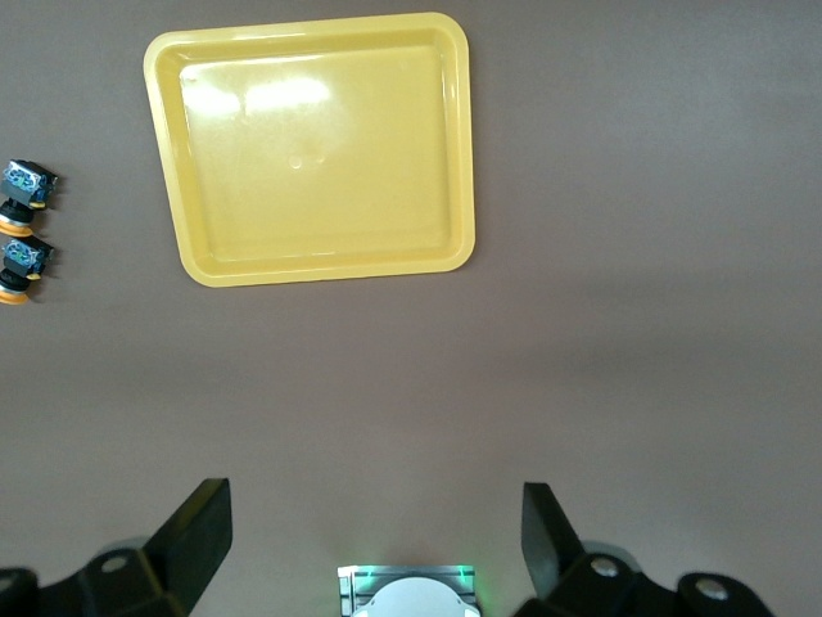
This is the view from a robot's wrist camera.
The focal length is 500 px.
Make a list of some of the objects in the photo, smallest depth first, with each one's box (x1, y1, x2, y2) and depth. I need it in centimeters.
- small blue black toy: [0, 159, 58, 238]; 53.7 cm
- yellow plastic tray: [144, 13, 474, 287]; 55.3 cm

